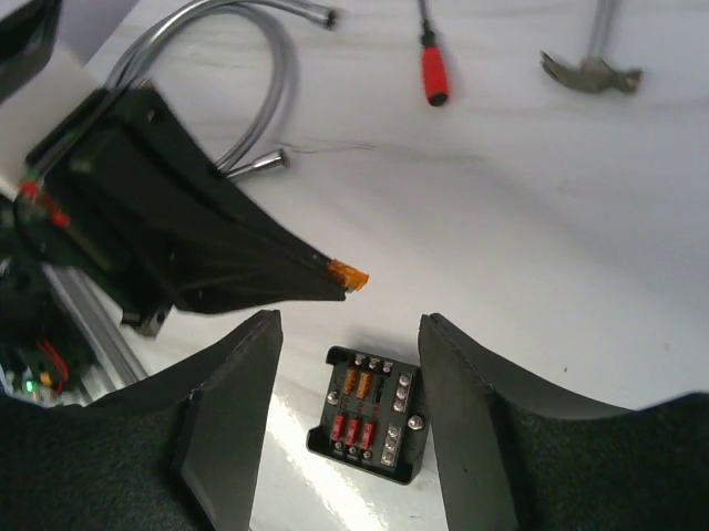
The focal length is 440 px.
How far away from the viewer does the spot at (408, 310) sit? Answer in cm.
Approximately 38cm.
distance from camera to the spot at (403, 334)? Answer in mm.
Approximately 372mm.
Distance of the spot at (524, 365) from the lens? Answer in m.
Approximately 0.34m.
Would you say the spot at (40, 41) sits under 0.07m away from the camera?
No.
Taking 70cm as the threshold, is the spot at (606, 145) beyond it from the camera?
No.
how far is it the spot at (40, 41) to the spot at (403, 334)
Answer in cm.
Approximately 30cm.
